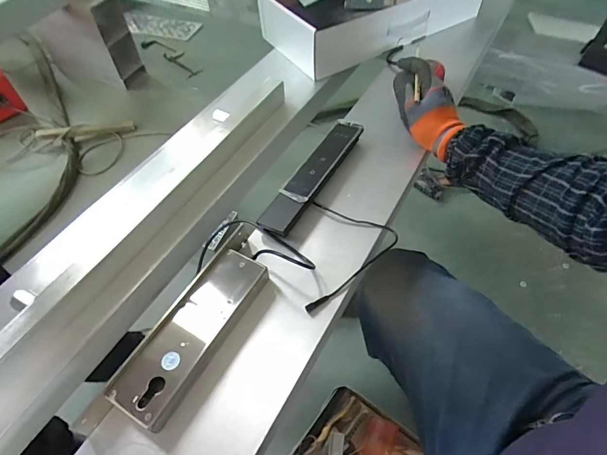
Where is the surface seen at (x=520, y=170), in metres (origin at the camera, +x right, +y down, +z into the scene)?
(0.272, -0.072, 0.480)

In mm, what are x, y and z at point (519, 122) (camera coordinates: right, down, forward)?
(853, -413, 1516)

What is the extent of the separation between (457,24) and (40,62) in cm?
184.5

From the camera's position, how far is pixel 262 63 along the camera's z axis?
2.411 ft

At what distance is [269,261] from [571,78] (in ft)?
2.712

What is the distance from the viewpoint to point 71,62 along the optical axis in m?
1.666

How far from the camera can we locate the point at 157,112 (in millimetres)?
1672

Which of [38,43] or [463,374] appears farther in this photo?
[38,43]

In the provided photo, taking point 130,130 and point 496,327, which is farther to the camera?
point 130,130

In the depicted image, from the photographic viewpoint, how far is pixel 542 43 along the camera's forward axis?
2.944ft

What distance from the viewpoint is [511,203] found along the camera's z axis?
1.627ft

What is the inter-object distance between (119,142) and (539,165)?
4.775 ft

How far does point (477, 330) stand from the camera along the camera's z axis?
489 millimetres

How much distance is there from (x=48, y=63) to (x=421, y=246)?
5.965ft

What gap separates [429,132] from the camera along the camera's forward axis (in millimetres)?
569

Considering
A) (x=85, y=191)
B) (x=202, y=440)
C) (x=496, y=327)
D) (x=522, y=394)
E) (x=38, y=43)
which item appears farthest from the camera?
(x=38, y=43)

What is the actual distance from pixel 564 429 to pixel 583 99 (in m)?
0.885

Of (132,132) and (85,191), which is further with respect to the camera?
(132,132)

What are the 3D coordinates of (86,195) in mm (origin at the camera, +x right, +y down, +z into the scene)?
(-695, -103, 1231)

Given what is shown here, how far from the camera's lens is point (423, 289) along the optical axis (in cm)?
52.7

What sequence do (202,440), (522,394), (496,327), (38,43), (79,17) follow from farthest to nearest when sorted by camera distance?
(38,43), (79,17), (496,327), (522,394), (202,440)

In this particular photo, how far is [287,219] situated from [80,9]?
143.2 centimetres

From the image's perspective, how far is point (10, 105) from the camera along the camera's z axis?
1.488 metres
